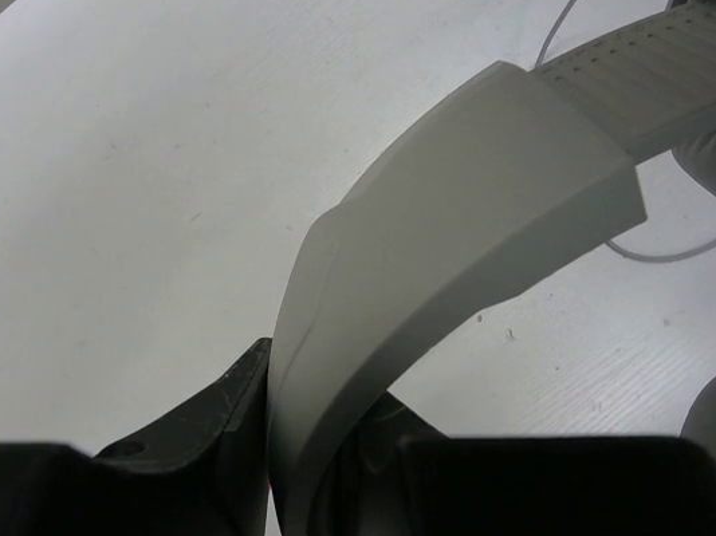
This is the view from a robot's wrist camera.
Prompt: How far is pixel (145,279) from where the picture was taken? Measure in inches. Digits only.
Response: 17.5

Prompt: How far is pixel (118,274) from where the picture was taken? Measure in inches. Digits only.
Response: 17.5

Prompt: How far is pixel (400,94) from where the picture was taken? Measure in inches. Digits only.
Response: 17.6

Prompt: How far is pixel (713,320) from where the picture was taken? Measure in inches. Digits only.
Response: 16.5

